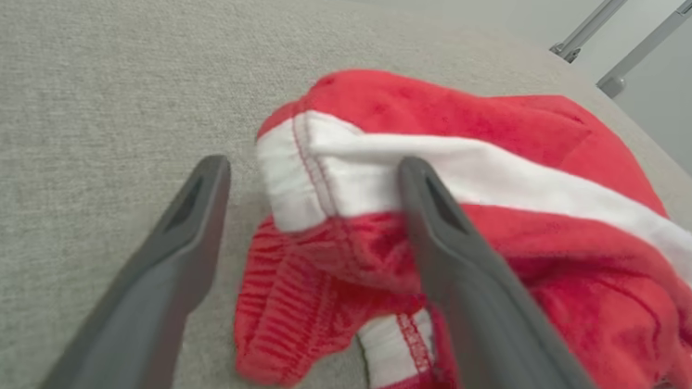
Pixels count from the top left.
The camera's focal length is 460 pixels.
Q1. Please compute the straight-line distance between point [668, 88] and point [450, 296].
A: 189.3cm B: 132.3cm
A1. B

Q2. Find the depth of point [668, 88].
A: 471.9cm B: 111.1cm C: 229.0cm D: 53.9cm
A2. B

Q3. how far away is point [461, 110] from point [288, 345]
A: 42.7cm B: 24.4cm C: 8.0cm D: 13.9cm
A3. C

